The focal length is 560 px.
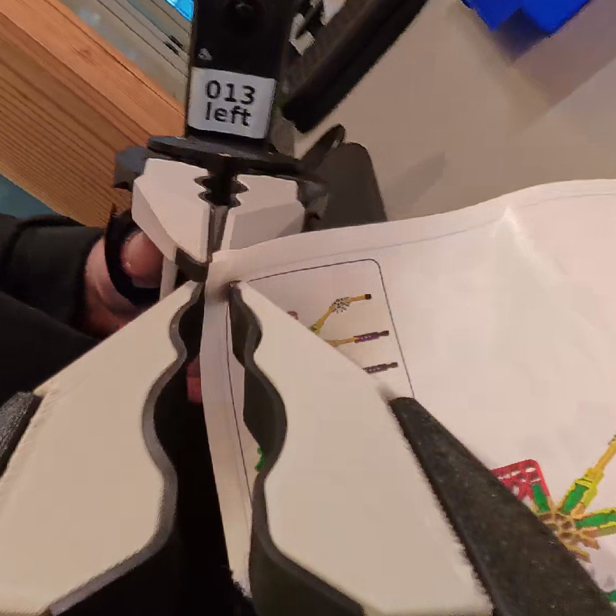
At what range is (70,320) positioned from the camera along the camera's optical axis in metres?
0.321

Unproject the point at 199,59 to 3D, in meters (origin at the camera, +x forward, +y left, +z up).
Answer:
(0.263, 0.053, 0.114)

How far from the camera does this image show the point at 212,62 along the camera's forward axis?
264 millimetres

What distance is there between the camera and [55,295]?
1.060ft

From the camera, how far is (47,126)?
26.37 inches

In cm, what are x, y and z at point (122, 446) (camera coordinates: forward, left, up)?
(8.0, 2.9, -2.1)

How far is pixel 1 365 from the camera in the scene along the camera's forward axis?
0.246 m

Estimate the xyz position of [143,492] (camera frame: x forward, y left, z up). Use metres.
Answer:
(0.073, 0.023, -0.025)

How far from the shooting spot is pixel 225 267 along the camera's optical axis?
153 millimetres

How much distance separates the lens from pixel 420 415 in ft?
0.310

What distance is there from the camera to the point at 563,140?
0.949 ft

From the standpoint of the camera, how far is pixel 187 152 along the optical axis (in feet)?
0.802
